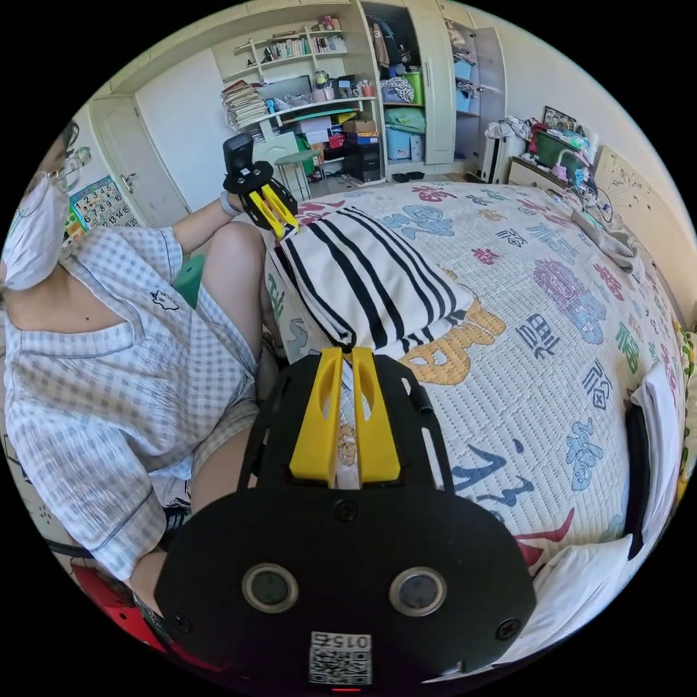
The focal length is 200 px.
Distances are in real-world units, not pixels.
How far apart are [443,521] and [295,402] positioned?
68 millimetres

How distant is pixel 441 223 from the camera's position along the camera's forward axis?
33.8 cm

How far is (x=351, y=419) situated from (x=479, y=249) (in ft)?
1.151

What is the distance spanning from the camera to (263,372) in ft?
2.012

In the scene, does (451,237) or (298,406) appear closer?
(298,406)

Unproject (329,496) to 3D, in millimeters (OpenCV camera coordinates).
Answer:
(-5, 39, 48)

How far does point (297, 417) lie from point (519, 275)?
1.242ft

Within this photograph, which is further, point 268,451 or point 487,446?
point 487,446

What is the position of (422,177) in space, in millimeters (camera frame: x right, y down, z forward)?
(765, -1760, 1524)

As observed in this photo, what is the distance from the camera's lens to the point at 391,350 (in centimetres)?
20.4

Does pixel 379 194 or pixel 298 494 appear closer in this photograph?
pixel 298 494

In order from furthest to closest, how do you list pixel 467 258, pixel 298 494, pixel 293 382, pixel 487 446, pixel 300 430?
pixel 467 258
pixel 487 446
pixel 293 382
pixel 300 430
pixel 298 494

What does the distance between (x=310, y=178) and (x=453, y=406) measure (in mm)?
2443

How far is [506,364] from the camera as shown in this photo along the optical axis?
196 mm

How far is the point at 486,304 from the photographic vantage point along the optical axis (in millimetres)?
239

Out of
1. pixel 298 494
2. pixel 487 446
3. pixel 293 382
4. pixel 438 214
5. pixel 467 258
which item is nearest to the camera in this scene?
pixel 298 494

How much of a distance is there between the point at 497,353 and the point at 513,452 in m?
0.114

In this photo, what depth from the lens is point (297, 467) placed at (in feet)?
0.196

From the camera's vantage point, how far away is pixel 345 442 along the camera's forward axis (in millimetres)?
194

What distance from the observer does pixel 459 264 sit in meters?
0.278

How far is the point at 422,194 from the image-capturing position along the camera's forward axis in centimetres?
41.6

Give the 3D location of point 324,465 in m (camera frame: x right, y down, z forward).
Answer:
(-0.007, 0.036, 0.061)
